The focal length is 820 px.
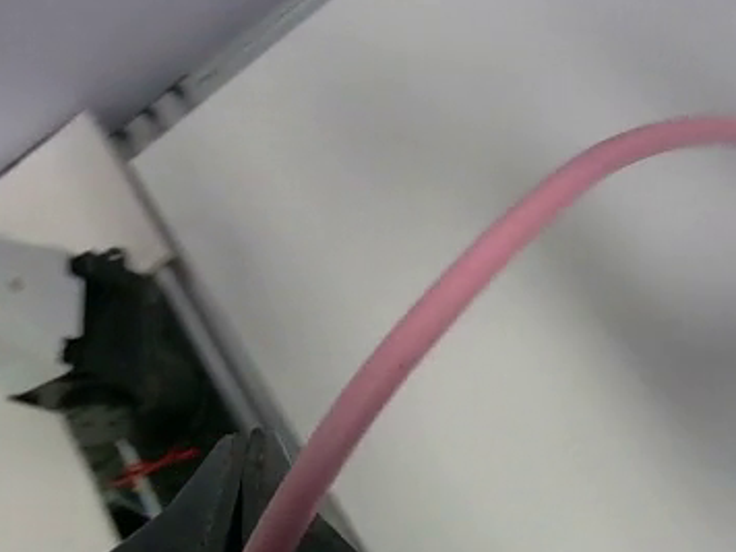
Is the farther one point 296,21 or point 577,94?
point 296,21

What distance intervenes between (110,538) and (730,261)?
397mm

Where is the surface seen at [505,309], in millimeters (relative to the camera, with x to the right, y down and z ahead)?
(78, 20, 481)

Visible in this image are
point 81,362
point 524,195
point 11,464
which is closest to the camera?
point 81,362

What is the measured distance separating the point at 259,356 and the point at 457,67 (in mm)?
233

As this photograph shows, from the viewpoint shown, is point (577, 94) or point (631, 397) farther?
point (577, 94)

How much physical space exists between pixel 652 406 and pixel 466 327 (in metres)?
0.11

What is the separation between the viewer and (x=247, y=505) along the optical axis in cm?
10.3

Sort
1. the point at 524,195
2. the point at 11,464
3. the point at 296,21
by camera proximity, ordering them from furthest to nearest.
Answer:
the point at 296,21
the point at 11,464
the point at 524,195

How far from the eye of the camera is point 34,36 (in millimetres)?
596

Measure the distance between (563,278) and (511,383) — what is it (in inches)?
2.67

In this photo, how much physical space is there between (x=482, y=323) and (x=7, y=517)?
345mm

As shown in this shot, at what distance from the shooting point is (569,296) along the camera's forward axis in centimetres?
47.2

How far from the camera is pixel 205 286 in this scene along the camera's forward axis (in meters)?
0.56

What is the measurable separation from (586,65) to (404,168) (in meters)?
0.13

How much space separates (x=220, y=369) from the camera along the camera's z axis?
521mm

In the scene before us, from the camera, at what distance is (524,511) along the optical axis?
0.43 metres

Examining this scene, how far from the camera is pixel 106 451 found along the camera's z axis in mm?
524

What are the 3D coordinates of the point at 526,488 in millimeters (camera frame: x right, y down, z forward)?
(83, 113, 434)

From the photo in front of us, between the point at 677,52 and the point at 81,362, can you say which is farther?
the point at 677,52

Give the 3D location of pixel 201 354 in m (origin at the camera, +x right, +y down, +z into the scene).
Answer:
(-0.109, 0.051, 0.525)

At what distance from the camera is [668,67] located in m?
0.51

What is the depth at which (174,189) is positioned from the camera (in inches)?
23.67
